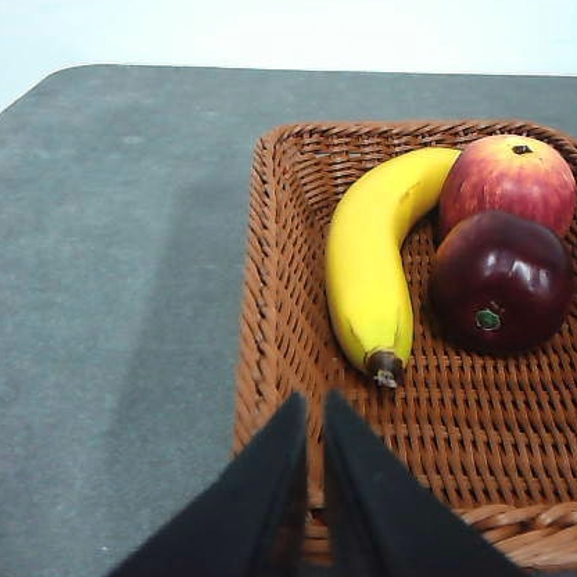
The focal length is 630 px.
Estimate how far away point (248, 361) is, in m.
0.214
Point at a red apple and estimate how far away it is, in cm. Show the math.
Position in the image: (506, 181)
Opposite edges: (444, 184), (576, 185)
Size in the image = sqrt((576 - 444)^2 + (185 - 184)^2) = 132 px
True size: about 6.7 cm
Distance = focal length * true size / size in the image = 630 * 6.7 / 132 = 32.0 cm
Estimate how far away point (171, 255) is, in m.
0.377
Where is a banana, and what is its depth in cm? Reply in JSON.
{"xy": [368, 260], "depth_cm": 29.0}
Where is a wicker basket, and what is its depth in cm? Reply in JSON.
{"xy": [279, 273], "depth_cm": 26.2}
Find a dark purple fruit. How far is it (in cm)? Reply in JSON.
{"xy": [501, 279], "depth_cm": 26.9}
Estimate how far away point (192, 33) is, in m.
0.680
